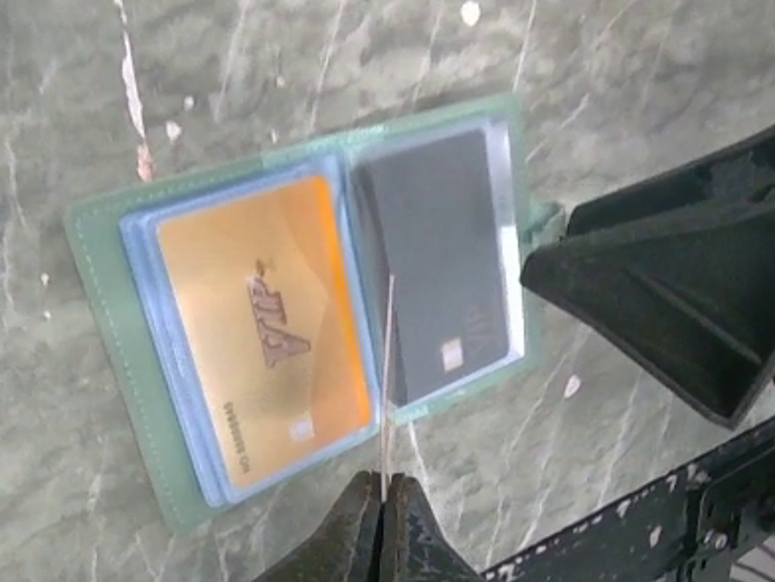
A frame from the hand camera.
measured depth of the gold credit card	23.1 cm.
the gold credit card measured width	5.4 cm.
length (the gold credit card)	8.5 cm.
